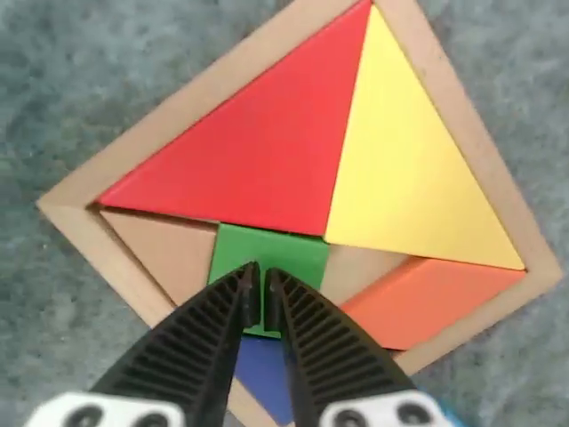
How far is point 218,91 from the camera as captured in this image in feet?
0.366

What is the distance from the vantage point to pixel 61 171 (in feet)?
0.404

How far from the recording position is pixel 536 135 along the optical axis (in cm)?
13.3

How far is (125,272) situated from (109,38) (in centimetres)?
6.8

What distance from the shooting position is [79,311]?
0.135 meters

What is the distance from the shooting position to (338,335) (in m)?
0.097

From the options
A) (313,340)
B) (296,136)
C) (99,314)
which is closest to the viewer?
(313,340)

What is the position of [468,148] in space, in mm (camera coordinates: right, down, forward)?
(53, -20, 122)

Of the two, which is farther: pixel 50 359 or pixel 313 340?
pixel 50 359

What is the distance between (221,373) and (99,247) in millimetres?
57

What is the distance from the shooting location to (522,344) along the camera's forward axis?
0.502 feet

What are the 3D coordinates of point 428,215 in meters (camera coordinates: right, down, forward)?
(0.042, 0.001, 0.126)

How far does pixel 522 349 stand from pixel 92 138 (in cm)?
16.9

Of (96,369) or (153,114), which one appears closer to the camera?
(153,114)

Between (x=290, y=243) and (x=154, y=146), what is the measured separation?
49mm

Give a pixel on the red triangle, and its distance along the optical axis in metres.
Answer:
(257,150), 0.116 metres

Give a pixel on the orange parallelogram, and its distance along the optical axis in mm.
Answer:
(427,299), 134 mm

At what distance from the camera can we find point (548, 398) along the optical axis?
0.161 m

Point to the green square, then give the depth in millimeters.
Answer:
(271, 254), 124 millimeters

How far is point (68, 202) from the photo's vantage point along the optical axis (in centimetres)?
11.6
